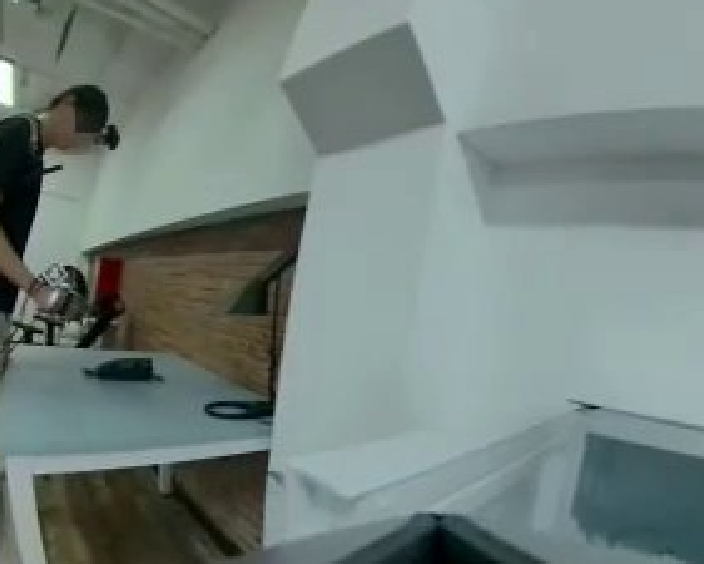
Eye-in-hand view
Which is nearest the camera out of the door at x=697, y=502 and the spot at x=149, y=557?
The door at x=697, y=502.
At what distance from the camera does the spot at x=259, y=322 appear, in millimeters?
~1466 millimeters.
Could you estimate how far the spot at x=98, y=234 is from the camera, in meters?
~3.491 meters.
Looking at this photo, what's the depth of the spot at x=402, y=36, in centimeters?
~65.7 centimeters.
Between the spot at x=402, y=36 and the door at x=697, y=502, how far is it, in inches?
~34.3 inches.
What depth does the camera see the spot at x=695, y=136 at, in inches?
~18.4 inches.
